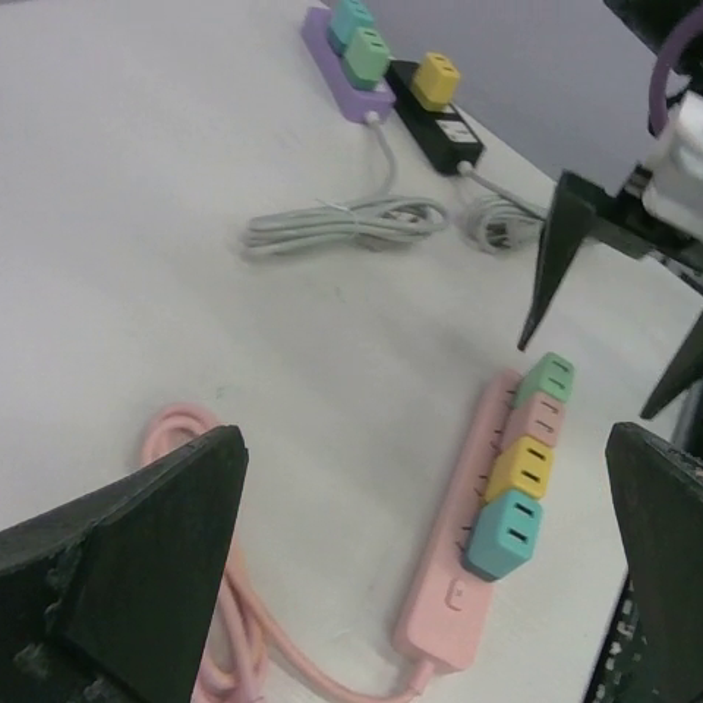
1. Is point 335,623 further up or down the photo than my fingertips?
In the photo, point 335,623 appears further down.
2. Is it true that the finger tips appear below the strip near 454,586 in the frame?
No.
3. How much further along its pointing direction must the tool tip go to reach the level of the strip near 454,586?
About 5.1 cm along the axis.
